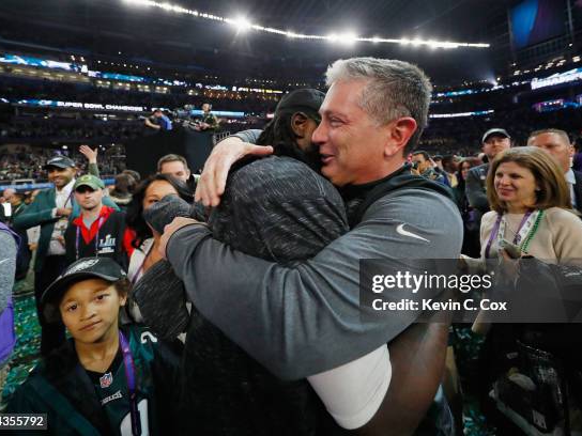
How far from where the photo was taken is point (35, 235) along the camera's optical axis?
5673mm

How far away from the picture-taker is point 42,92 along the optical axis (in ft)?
78.7

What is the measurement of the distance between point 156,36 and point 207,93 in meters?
5.91

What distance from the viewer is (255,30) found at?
92.1 feet

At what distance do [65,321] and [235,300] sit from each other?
1527mm

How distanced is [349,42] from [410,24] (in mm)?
5490

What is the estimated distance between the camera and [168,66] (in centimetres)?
2850

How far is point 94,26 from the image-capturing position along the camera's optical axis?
2412 centimetres

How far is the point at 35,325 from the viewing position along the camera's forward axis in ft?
14.0

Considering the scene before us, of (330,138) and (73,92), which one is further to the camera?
(73,92)

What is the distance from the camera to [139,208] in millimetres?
2512

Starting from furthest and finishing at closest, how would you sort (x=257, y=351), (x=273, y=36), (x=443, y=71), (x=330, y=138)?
(x=443, y=71) > (x=273, y=36) > (x=330, y=138) > (x=257, y=351)

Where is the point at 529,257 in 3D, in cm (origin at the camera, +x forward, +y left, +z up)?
(181, -140, -23)

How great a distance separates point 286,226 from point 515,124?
39699 millimetres

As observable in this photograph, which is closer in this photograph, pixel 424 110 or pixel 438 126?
pixel 424 110

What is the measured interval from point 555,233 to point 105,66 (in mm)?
31194

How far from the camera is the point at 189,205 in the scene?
1190mm

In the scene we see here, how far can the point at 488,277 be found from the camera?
185cm

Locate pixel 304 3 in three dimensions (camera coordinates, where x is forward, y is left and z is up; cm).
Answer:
(2432, -107, 1658)

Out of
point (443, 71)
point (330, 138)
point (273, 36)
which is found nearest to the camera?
point (330, 138)

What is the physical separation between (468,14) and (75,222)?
113 ft

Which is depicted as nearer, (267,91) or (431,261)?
(431,261)

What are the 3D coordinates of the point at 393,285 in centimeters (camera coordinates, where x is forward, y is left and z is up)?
(74, -24, -16)
